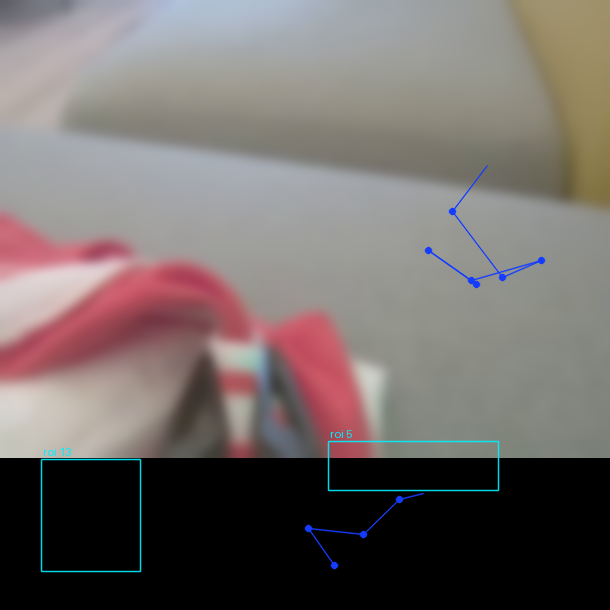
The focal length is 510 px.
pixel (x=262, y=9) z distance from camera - 763 millimetres
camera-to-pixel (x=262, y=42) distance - 649 millimetres
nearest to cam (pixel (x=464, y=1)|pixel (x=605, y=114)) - pixel (x=605, y=114)
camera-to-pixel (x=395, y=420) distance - 193 millimetres
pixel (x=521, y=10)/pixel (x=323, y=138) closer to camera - pixel (x=323, y=138)
